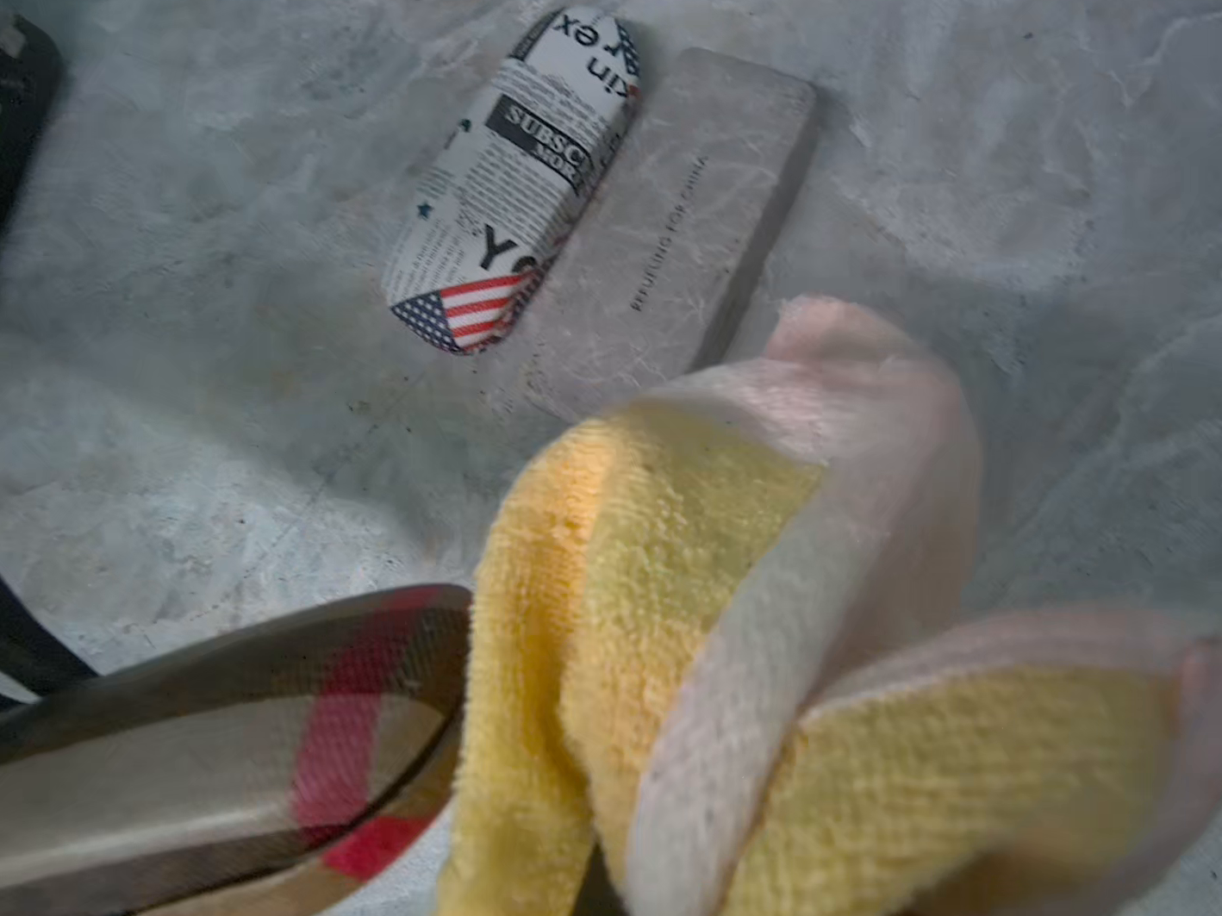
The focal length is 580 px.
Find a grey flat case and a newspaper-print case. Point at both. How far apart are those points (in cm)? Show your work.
Grey flat case: at (670, 225), depth ≈ 24.4 cm
Newspaper-print case: at (520, 178), depth ≈ 26.2 cm
Difference across the image ≈ 7.3 cm
Depth difference = 26.2 - 24.4 = 1.8 cm
Distance = √(difference across the image² + depth difference²) = √(7.3² + 1.8²) = 7.5 cm
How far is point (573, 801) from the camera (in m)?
0.09
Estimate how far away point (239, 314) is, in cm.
31.6
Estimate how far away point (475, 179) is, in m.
0.26
